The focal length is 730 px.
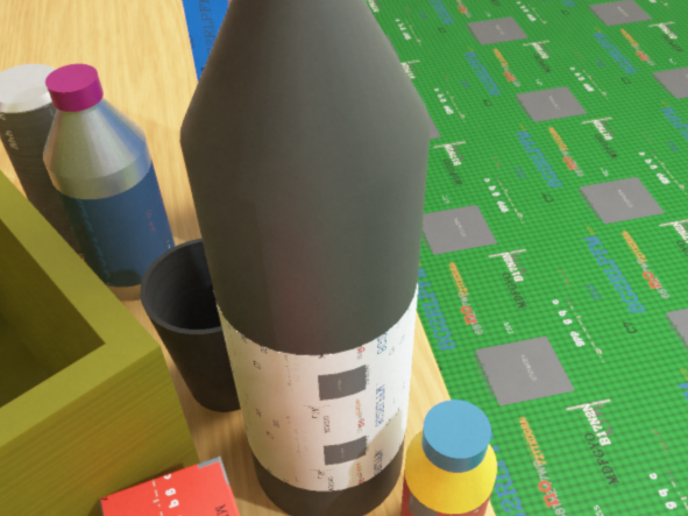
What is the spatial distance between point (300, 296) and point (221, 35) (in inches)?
3.57

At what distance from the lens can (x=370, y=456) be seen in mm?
353

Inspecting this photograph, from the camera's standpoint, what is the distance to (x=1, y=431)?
188 millimetres

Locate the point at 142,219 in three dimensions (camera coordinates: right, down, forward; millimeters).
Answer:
(-131, -25, 470)

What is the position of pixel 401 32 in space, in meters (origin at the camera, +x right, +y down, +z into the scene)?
(0.155, -0.615, 2.023)

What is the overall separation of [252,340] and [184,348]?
111mm

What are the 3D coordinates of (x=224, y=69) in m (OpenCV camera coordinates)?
(-0.037, -0.058, 0.226)

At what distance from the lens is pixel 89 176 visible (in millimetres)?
432

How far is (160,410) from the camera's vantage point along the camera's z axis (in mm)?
223

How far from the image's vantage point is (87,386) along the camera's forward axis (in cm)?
19.7

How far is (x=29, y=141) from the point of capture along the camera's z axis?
18.28 inches

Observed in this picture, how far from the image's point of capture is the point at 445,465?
0.318 m

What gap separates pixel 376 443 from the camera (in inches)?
13.72

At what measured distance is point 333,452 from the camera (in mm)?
338
